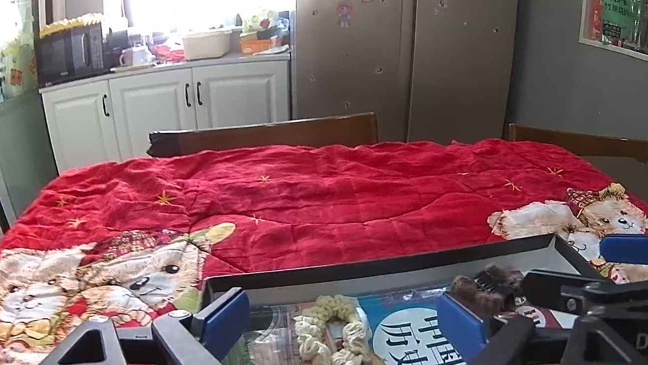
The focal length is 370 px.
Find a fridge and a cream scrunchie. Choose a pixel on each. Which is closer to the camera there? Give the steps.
Fridge: pixel (404, 25), depth: about 125.6 cm
Cream scrunchie: pixel (346, 361), depth: about 21.6 cm
Depths: 21.6 < 125.6
Closer: cream scrunchie
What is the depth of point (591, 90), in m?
1.052
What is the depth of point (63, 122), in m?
1.476
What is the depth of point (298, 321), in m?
0.237
